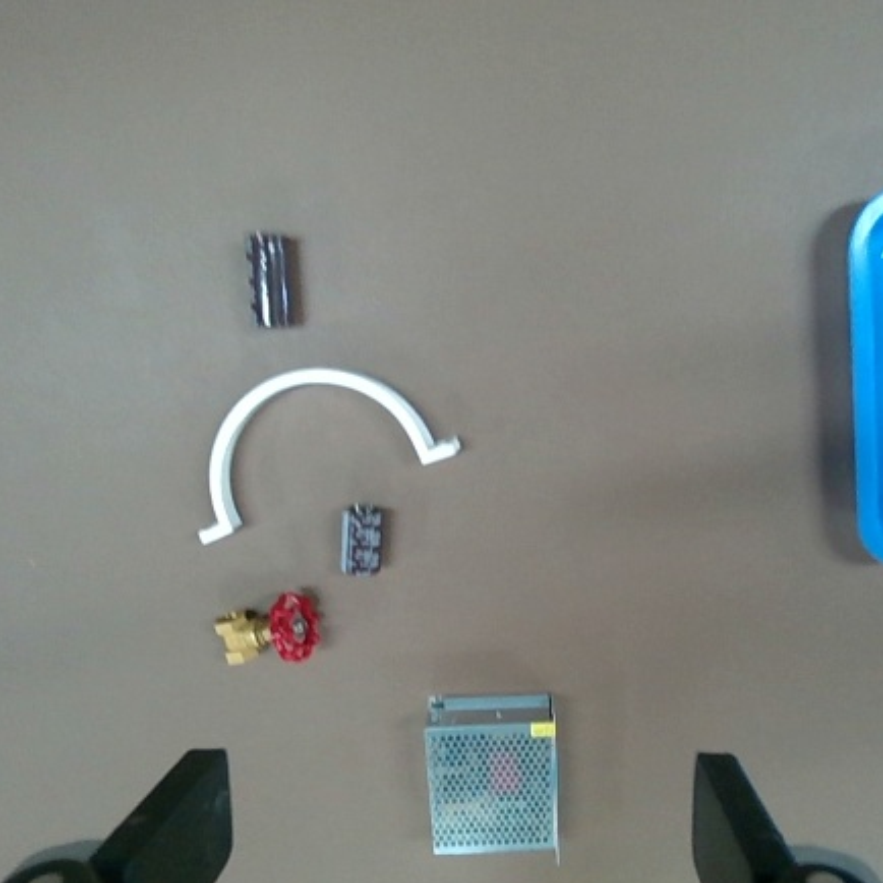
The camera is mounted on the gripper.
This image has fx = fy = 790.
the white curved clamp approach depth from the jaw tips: 40.6 cm
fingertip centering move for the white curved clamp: left: 4.8 cm / up: 6.1 cm
